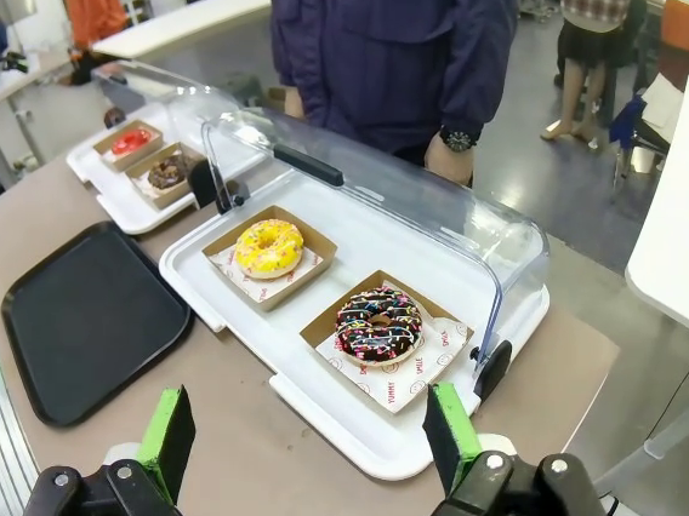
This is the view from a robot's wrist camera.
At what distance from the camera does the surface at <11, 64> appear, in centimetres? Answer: 161.9
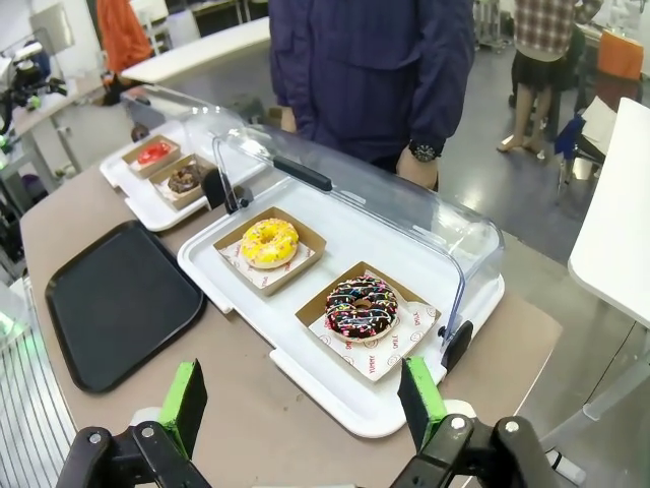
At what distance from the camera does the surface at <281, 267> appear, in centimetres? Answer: 56.4
